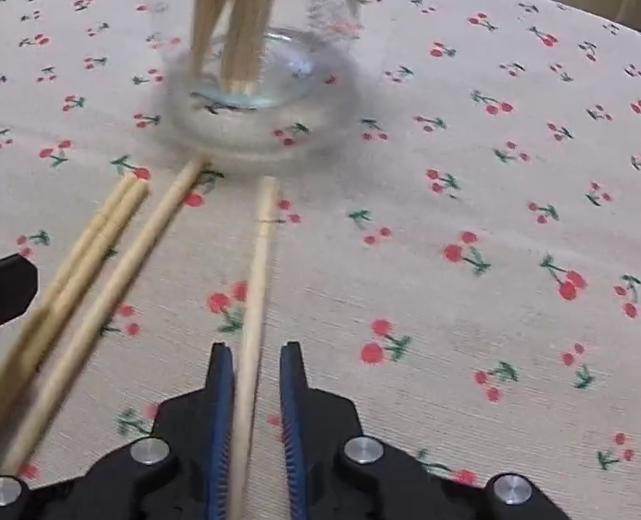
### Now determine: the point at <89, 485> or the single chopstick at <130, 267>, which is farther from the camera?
The single chopstick at <130, 267> sits farther back.

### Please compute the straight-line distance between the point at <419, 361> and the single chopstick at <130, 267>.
roughly 9.3 centimetres

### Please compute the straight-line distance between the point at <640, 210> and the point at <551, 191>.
My estimate is 4.6 centimetres.

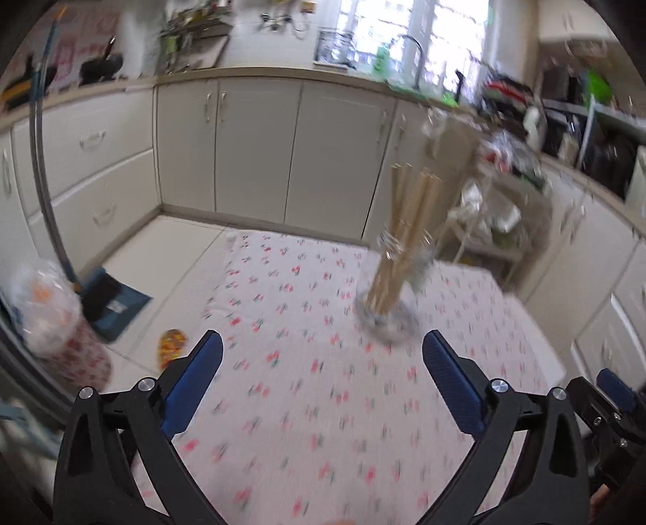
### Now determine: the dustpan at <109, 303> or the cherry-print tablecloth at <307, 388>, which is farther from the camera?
The dustpan sits farther back.

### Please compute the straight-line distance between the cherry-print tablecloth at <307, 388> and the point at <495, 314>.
roughly 35.0 centimetres

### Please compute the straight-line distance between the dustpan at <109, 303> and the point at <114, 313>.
My estimate is 5.5 centimetres.

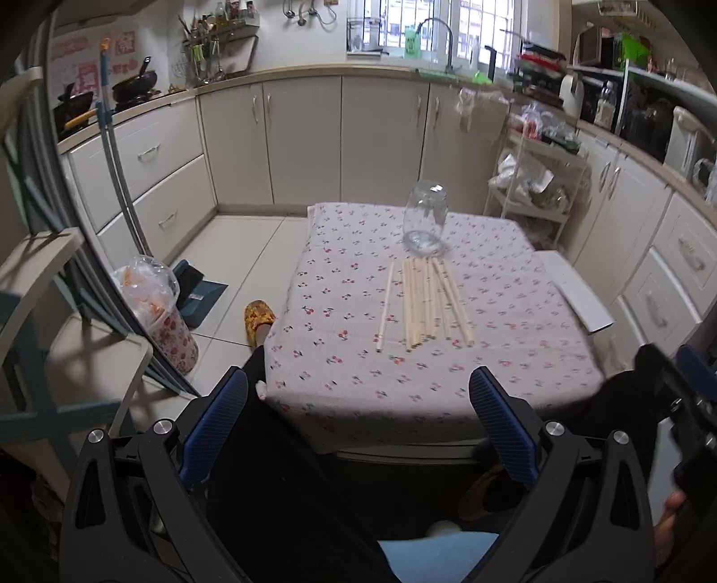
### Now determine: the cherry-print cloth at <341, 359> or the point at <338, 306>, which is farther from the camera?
The point at <338, 306> sits farther back.

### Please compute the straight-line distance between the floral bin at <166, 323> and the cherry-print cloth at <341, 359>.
roughly 58.2 centimetres

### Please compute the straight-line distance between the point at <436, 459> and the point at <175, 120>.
My estimate is 165.2 centimetres.

